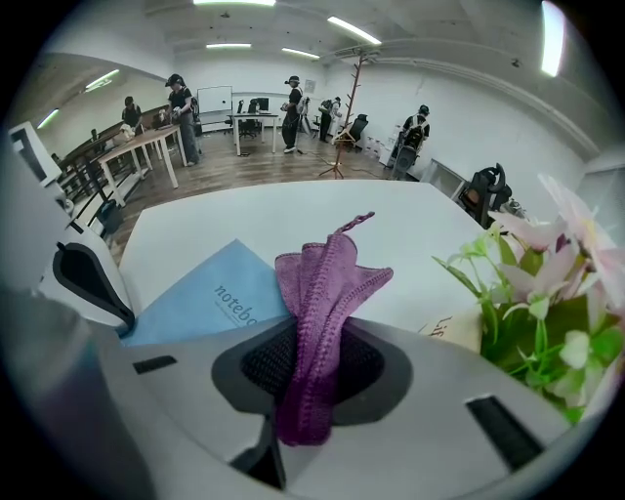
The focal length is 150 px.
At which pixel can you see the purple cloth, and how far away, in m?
(327, 284), 0.098 m

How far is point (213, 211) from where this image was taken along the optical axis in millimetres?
204

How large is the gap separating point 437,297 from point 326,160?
10.948 feet

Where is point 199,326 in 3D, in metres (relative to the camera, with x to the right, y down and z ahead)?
(-0.098, 0.070, 0.098)

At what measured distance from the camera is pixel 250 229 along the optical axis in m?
0.193

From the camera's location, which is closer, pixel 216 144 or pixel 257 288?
pixel 257 288

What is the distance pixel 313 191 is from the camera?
28.8 centimetres

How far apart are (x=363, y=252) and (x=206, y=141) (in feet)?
16.779

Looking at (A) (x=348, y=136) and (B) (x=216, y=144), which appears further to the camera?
(B) (x=216, y=144)

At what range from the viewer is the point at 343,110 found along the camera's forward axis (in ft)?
12.274

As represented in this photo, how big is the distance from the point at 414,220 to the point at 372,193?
0.383 feet

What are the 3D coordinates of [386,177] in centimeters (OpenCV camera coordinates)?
(160.1, -152.3, 296.3)

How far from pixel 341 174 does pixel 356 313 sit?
2644 mm

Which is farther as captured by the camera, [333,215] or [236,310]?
[333,215]

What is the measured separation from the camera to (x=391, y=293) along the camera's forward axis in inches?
6.45

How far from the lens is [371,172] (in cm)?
296.8

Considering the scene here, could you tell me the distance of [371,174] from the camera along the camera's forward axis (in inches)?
113.20

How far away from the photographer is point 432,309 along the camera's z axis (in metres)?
0.156
